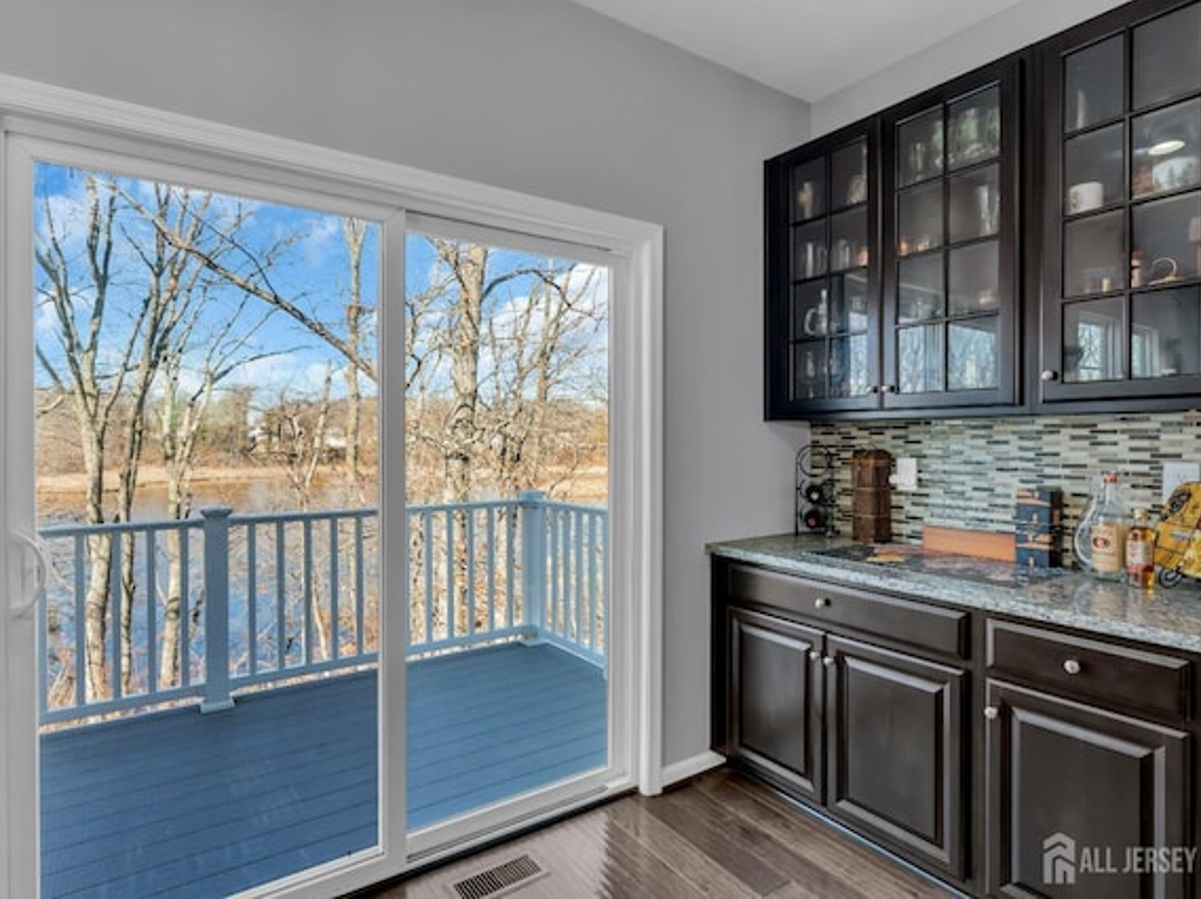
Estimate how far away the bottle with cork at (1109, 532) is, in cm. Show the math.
Opposite edges: (1114, 473), (1104, 577)
Actual size ~ 31.3 cm
Apparent size = sqrt((1114 - 1104)**2 + (577 - 473)**2) = 104 px
Focal length ~ 700 px
Distance = focal length * actual size / apparent size = 700 * 31.3 / 104 = 210.7 cm
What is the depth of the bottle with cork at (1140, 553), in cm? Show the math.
Opposite edges: (1141, 508), (1141, 587)
Actual size ~ 22.1 cm
Apparent size = 587 - 508 = 79 px
Distance = focal length * actual size / apparent size = 700 * 22.1 / 79 = 195.8 cm
